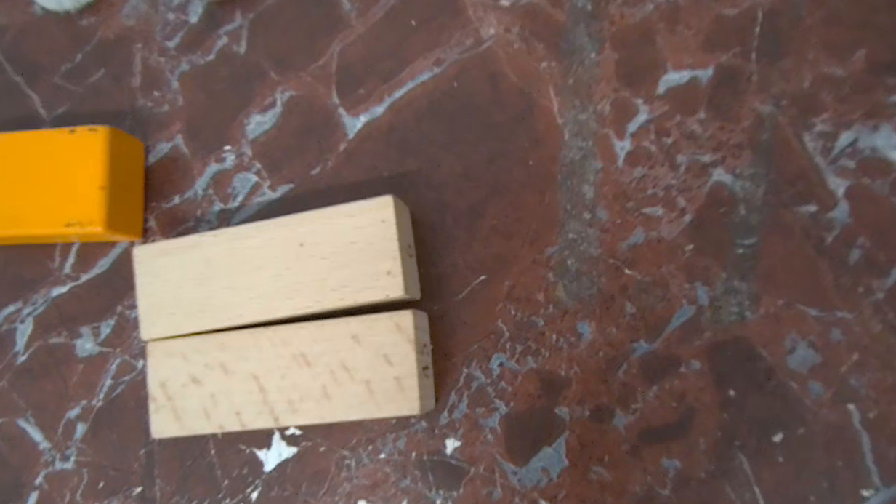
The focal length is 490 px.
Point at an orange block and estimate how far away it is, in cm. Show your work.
Position in the image: (36, 182)
Edges: (37, 129), (39, 243)
Span in pixels = √((39 - 37)² + (243 - 129)²) = 114 px
True span ≈ 3.1 cm
Depth = focal length · true span / span in pixels = 490 · 3.1 / 114 = 13.3 cm
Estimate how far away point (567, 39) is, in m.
0.136
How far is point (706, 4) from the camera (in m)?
0.131
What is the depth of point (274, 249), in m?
0.130
